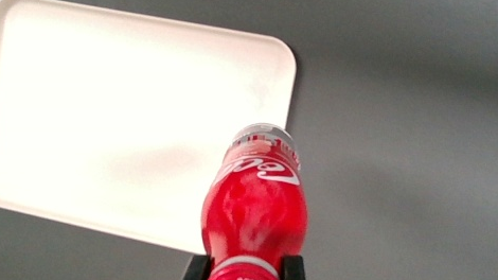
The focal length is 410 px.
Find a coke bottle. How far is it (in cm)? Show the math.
Position in the image: (253, 216)
Endpoints: (204, 244), (301, 247)
Size in the image = sqrt((301 - 204)**2 + (247 - 244)**2) = 97 px
Real size ~ 4.3 cm
Depth = focal length * real size / size in the image = 410 * 4.3 / 97 = 18.2 cm
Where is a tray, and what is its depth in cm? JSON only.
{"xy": [113, 127], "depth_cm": 50.3}
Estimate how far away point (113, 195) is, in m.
0.512
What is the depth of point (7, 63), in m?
0.507
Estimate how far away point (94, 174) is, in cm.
51.1
